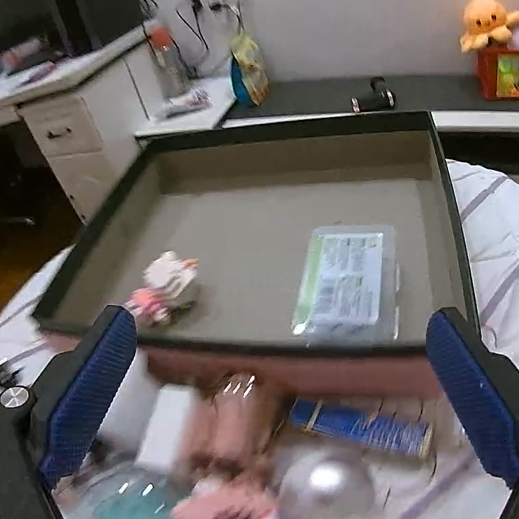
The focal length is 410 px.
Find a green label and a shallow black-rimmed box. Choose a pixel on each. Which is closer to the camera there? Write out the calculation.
Green label: pixel (346, 282), depth ≈ 24.3 cm
Shallow black-rimmed box: pixel (286, 139), depth ≈ 38.7 cm
Comparison: 24.3 < 38.7
Closer: green label
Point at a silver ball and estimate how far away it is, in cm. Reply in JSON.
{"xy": [326, 487], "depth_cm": 14.8}
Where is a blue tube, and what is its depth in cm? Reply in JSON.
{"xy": [360, 426], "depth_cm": 19.2}
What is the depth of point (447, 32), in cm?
119.0
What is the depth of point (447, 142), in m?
1.057
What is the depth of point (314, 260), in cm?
26.4
